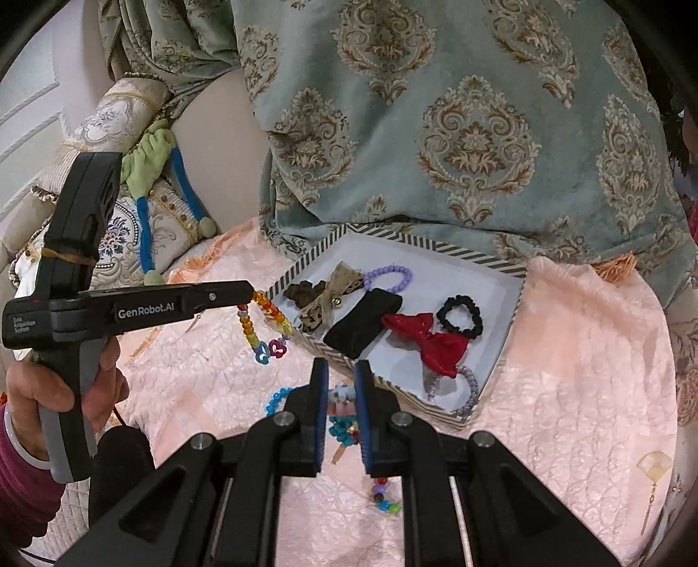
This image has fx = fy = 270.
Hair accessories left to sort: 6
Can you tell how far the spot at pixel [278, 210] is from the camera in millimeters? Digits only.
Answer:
569
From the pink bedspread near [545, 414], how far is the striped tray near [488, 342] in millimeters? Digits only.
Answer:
113
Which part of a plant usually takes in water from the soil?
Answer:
The roots usually take in water from the soil.
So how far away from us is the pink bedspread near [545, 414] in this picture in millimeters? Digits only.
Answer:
193
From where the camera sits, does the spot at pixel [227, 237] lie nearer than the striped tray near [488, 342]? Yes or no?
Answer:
no
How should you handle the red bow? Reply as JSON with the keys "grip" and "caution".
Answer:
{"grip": "pinch it gently at the middle knot", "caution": "avoid crushing or pulling the loops out of shape"}
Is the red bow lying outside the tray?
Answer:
No, the red bow is inside the tray.
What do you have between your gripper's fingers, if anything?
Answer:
Colourful beaded jewellery
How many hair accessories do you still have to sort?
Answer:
I still have 6 hair accessories to sort.
